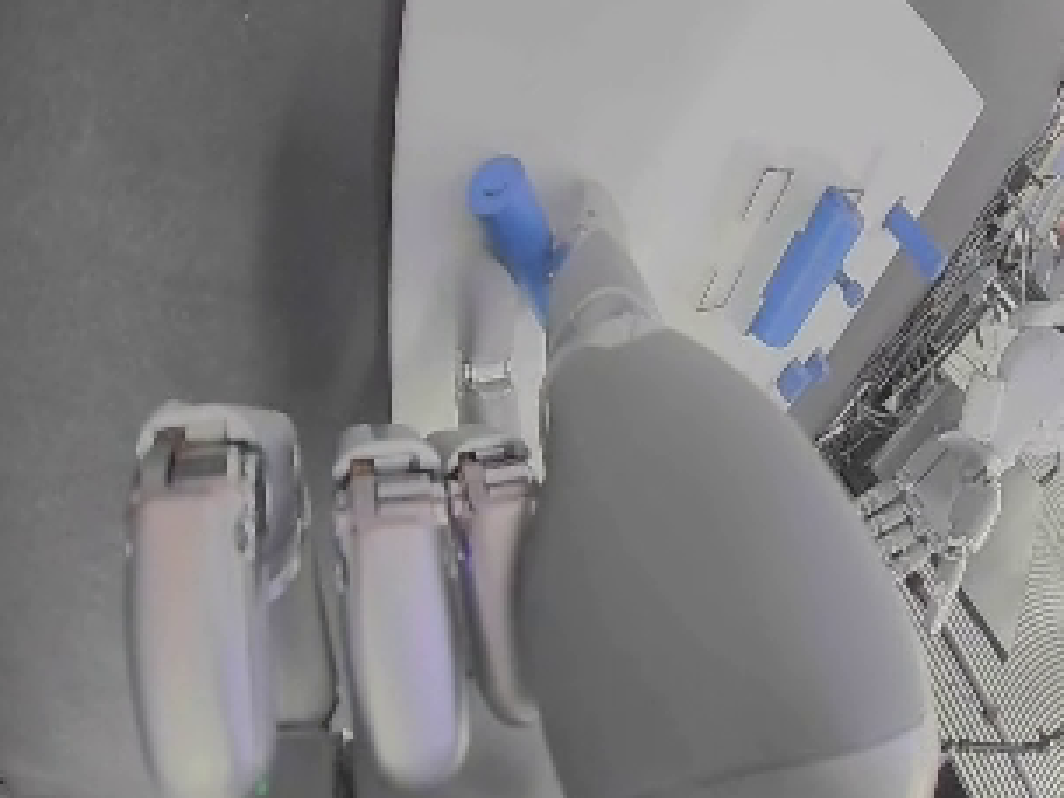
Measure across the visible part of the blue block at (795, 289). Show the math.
True span ≈ 6.1 cm
Edges: (766, 340), (848, 202)
Apparent span = √((848 − 766)² + (340 − 202)²) = 161 px
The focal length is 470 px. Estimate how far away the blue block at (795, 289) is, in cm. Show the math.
Depth = focal length × true span / apparent span = 470 × 6.1 / 161 = 17.8 cm
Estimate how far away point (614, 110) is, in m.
0.12
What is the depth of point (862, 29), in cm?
14.5
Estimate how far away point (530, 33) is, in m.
0.09
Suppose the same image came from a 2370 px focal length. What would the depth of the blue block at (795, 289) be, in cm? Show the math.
Depth = focal length × true span / apparent span = 2370 × 6.1 / 161 = 89.8 cm
